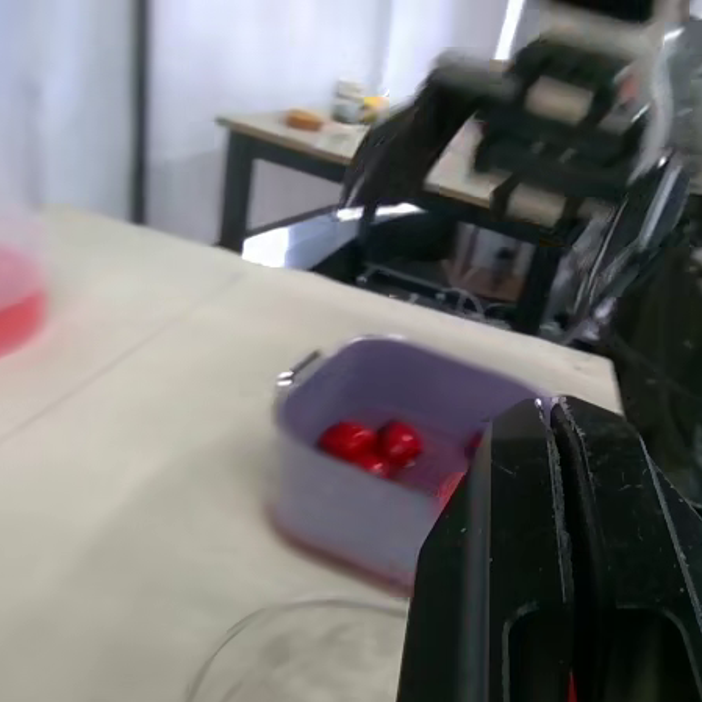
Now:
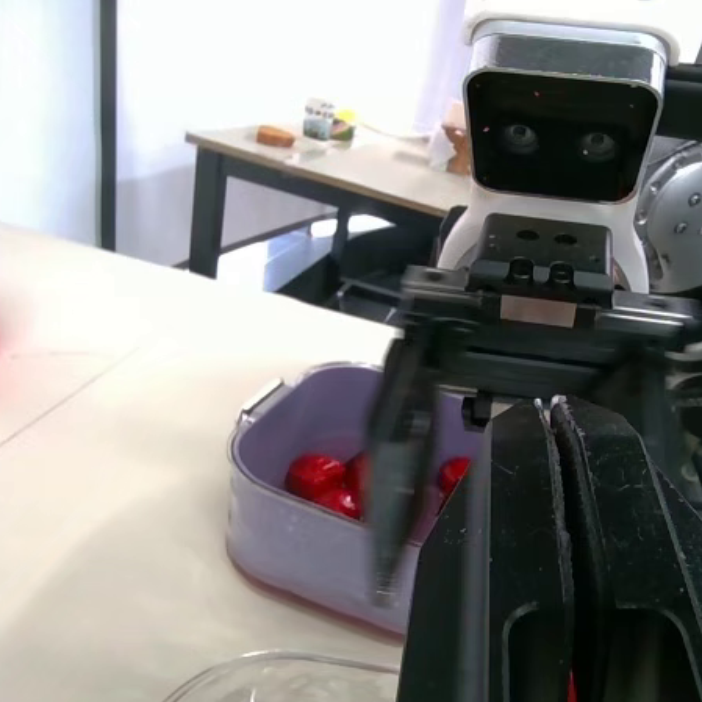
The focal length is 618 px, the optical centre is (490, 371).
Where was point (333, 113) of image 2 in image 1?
[361, 98]
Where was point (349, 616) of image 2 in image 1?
[382, 573]
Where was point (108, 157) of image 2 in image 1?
[143, 138]
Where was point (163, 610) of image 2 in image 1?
[208, 561]
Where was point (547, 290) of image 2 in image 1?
moved
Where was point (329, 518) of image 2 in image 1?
[366, 476]
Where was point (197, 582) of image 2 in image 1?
[239, 537]
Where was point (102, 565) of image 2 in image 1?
[150, 518]
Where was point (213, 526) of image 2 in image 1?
[252, 486]
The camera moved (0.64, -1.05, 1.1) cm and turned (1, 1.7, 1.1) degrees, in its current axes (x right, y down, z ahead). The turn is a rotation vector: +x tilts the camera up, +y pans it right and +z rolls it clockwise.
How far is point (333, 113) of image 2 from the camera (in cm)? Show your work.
In image 1: (361, 98)
Lens distortion: small
Corrected for the turn = (361, 98) rotated by (-1, -1.7, -1.1) degrees = (338, 112)
Shift in x = 338 − 333 = 5 px, too small to triangulate
Depth ≈ 142.1 cm
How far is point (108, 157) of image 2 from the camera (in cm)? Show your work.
In image 1: (143, 138)
Lens distortion: small
Corrected for the turn = (143, 138) rotated by (-1, -1.7, -1.1) degrees = (116, 153)
Shift in x = 116 − 108 = 8 px, too small to triangulate
Depth ≈ 102.4 cm
